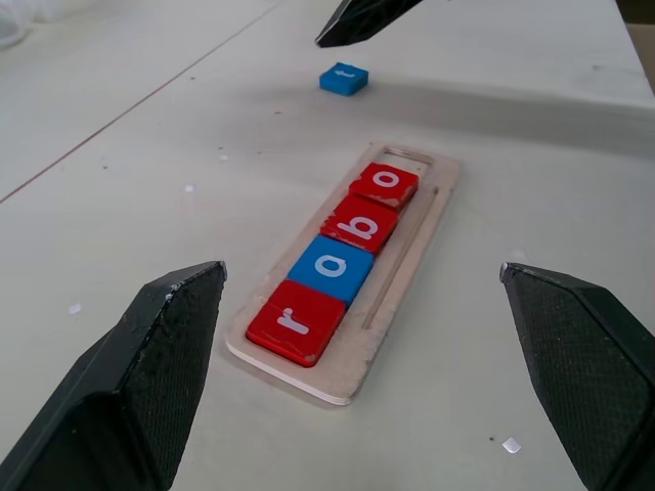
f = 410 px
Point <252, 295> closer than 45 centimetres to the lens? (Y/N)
Y
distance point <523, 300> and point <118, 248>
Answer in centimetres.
19.0 centimetres
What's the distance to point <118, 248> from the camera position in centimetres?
20.5 centimetres
